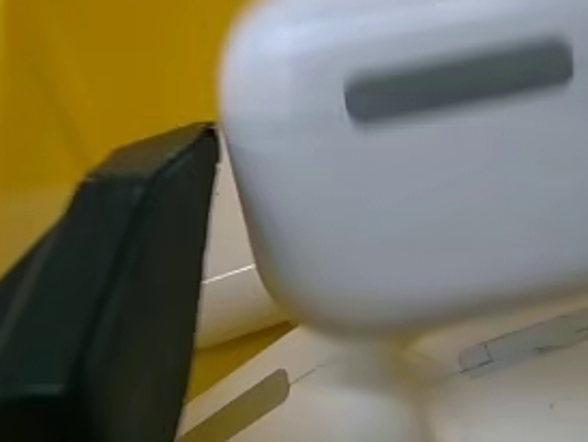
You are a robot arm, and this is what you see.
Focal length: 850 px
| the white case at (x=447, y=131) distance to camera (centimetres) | 8.8 |
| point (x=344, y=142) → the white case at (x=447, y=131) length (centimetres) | 1.1 |
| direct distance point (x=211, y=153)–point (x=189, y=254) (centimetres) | 1.5 |
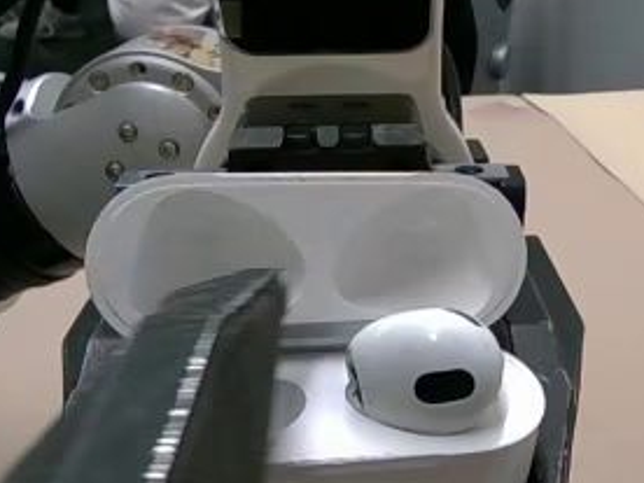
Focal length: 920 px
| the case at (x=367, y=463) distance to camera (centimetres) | 10.8 |
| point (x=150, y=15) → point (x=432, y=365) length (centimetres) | 103.2 |
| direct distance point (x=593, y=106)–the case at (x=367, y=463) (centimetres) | 68.4 |
